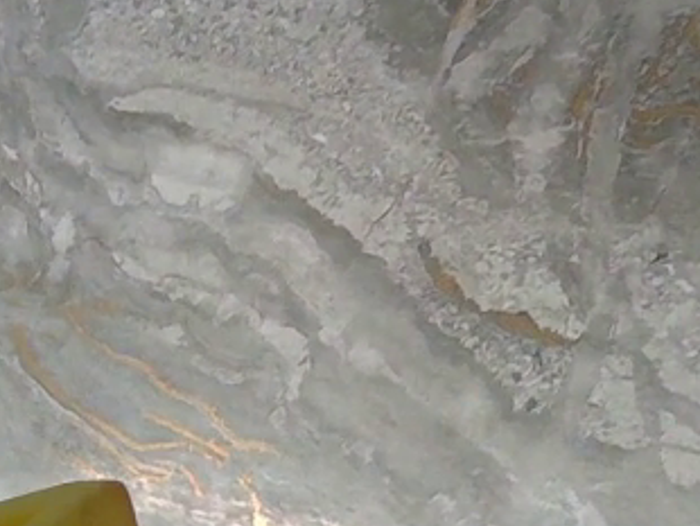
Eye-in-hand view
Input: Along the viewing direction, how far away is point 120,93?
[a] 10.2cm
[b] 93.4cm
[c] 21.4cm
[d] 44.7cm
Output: c
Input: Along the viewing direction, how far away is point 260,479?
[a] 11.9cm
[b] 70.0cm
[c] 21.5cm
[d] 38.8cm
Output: c
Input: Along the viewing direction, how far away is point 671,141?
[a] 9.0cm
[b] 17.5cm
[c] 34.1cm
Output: b
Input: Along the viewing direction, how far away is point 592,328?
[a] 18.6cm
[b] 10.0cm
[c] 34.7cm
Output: a
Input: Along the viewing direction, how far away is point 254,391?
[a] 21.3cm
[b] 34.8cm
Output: a
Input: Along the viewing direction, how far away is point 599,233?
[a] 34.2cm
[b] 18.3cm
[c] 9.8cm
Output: b
